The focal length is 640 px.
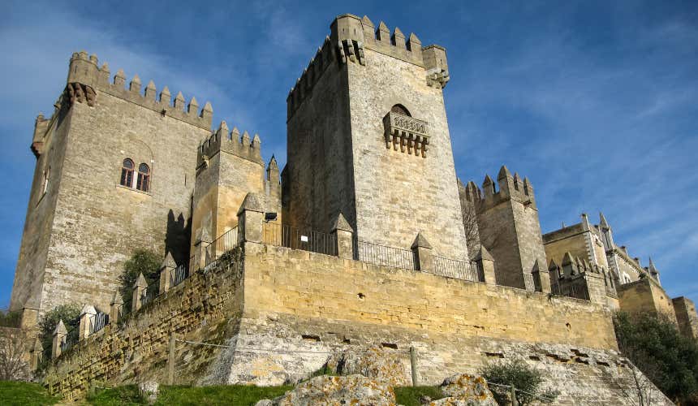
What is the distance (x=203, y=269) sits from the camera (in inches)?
680

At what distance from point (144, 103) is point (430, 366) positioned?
21.8 m

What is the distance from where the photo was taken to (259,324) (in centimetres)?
1508

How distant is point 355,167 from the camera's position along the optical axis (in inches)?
886

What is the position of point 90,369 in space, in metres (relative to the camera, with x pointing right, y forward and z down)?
(-8.32, 20.73, 5.34)

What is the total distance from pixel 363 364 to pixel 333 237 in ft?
17.4

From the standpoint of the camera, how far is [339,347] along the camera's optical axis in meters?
15.8

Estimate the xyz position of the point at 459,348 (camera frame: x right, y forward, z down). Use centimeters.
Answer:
(312, 1814, 410)

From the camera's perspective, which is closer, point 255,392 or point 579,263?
point 255,392

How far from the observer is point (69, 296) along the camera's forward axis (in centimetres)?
2569

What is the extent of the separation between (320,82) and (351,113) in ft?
12.9

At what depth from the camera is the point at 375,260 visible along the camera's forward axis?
20844 millimetres

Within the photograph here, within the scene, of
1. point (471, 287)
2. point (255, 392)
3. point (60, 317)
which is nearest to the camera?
point (255, 392)

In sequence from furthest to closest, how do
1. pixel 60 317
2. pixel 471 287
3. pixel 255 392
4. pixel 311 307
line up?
pixel 60 317, pixel 471 287, pixel 311 307, pixel 255 392

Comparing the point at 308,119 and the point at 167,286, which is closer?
the point at 167,286

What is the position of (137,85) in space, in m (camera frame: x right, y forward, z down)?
(-10.65, 32.47, -5.91)

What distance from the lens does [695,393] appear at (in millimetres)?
23094

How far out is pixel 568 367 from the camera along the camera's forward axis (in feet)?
65.0

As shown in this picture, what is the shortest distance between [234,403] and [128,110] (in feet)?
74.5

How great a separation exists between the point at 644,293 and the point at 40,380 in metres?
26.7

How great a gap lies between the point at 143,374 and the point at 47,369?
8.14m

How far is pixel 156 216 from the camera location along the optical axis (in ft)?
98.9

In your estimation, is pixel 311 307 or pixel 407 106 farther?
pixel 407 106
